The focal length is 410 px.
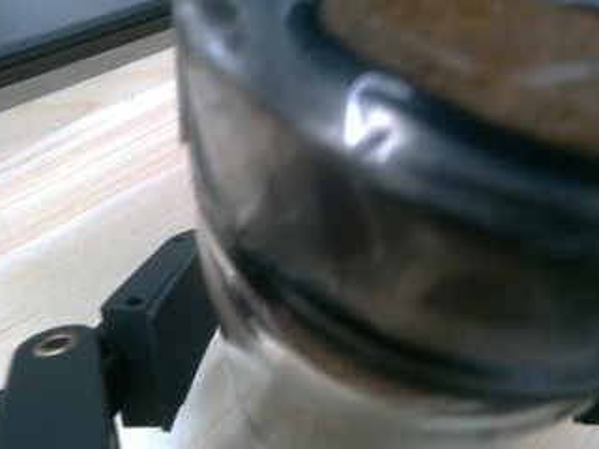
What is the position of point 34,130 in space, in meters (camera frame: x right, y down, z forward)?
(-0.112, -0.040, 0.177)

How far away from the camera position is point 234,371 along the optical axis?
0.336 feet

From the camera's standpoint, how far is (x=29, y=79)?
19.4cm

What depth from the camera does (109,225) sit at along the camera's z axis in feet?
0.504

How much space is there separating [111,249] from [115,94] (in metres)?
0.085

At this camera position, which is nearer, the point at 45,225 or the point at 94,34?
the point at 45,225

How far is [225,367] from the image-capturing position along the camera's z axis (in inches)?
4.05

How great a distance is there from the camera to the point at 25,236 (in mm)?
149

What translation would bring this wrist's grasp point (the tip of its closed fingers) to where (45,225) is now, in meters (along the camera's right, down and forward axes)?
(-0.107, -0.007, 0.039)

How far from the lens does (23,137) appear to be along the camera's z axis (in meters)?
0.174

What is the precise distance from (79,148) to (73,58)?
63 millimetres

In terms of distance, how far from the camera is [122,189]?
0.535ft

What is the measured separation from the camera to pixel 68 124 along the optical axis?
0.181 metres

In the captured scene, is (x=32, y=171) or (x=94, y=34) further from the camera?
(x=94, y=34)

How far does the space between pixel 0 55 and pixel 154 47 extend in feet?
0.227

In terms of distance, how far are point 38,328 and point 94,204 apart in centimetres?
4.9

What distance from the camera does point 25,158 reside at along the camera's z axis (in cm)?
16.8

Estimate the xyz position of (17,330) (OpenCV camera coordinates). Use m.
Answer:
(-0.088, 0.033, 0.130)

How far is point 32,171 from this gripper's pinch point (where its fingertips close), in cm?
13.4

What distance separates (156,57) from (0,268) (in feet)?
0.413

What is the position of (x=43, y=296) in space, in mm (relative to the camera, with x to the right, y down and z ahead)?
(-84, 24, 137)
